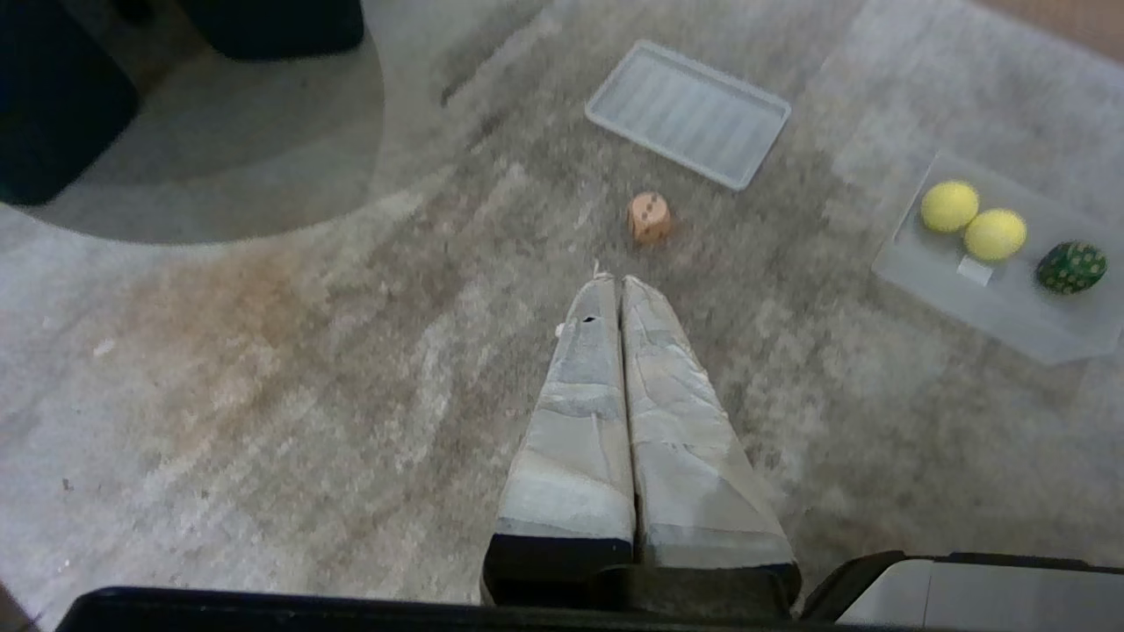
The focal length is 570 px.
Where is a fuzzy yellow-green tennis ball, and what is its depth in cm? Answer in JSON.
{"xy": [950, 203], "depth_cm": 74.8}
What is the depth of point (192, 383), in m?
0.72
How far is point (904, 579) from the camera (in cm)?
39.9
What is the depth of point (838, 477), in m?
0.67
